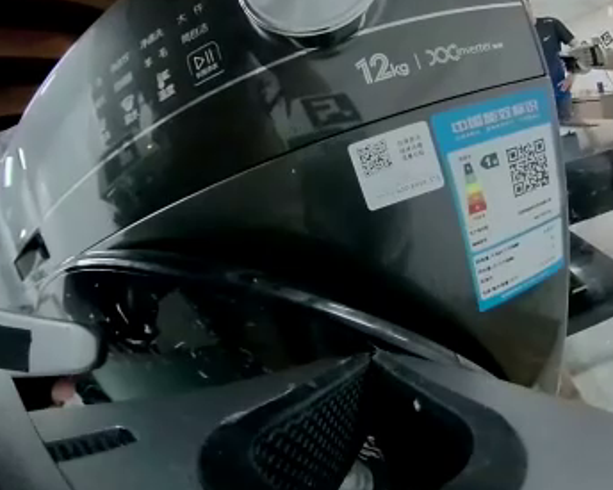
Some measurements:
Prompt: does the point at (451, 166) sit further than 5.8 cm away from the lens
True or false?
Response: true

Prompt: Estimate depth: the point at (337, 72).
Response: roughly 10.7 cm

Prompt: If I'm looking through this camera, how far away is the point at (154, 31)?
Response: roughly 11.9 cm

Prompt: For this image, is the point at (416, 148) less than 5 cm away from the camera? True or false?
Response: false

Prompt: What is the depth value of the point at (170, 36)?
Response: roughly 11.8 cm

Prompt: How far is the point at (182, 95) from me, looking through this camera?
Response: roughly 12.8 cm

